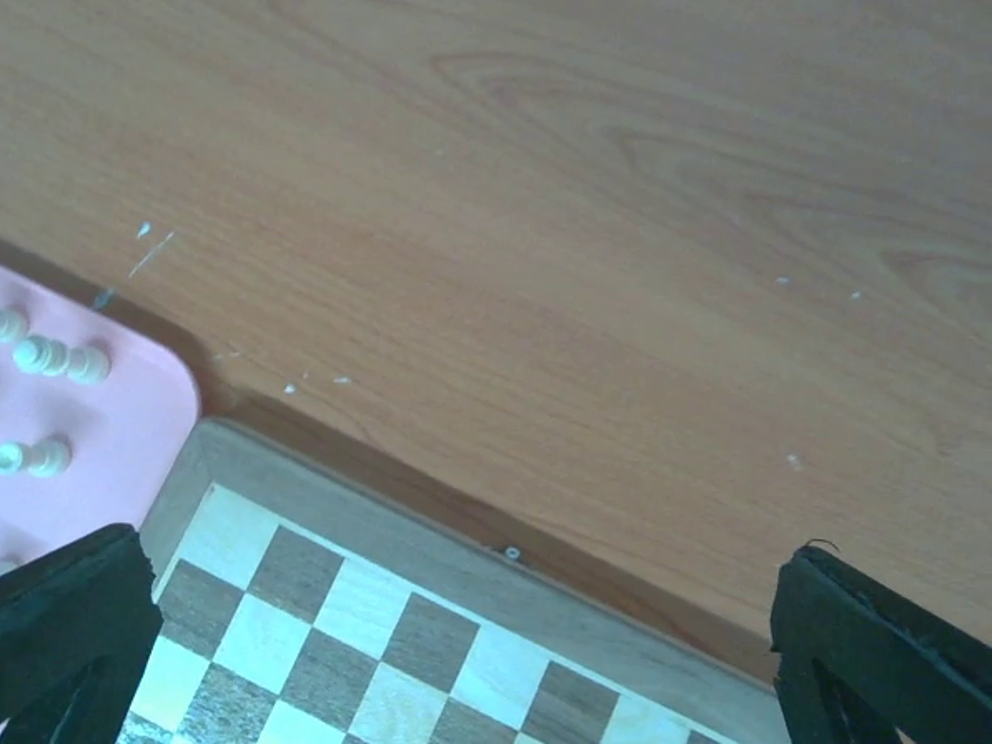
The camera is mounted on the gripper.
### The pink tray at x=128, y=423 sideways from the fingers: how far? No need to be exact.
From here, 16cm to the left.

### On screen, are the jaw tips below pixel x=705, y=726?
No.

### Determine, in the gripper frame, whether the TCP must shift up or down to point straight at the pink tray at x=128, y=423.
Go down.

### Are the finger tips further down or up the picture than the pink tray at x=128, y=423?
The finger tips are further down in the picture.

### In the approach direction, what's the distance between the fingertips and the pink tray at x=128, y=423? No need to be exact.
Around 18cm to go.

